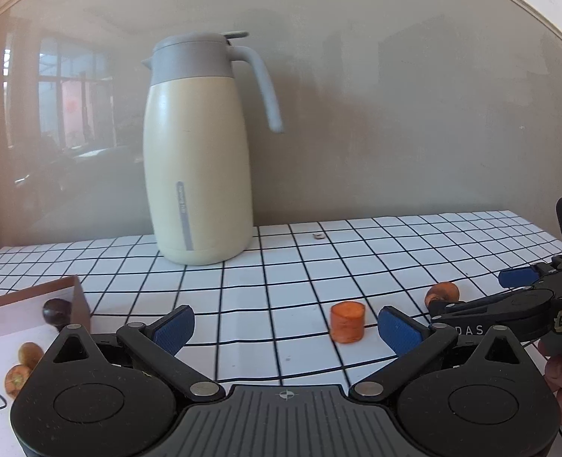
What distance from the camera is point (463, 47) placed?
374 mm

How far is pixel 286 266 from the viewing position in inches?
12.94

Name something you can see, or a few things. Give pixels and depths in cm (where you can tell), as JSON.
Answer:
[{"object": "cream thermos jug", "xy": [197, 161], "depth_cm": 28.3}, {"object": "upright chunk", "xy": [347, 321], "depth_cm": 20.8}, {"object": "dark chestnut-like fruit", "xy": [57, 311], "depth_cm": 18.7}, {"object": "brown box", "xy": [32, 293]}]

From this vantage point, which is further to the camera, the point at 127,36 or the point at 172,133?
the point at 127,36

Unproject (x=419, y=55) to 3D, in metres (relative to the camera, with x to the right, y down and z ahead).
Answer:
(0.241, -0.309, 0.381)

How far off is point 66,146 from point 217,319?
0.41m

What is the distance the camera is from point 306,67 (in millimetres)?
379

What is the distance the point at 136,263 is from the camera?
336 millimetres

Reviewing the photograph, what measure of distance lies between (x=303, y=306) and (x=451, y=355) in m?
0.19

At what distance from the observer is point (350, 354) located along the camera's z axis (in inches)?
7.90

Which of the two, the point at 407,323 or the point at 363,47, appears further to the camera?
the point at 363,47

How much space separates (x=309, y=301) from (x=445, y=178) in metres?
0.40

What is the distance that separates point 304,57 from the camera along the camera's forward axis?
0.37 meters

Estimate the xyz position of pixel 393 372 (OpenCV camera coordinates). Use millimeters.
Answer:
(30, 39, 64)

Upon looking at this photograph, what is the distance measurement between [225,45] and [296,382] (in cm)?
33.9

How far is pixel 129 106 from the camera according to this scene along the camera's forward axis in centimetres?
36.6

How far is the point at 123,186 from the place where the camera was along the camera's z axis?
410 millimetres
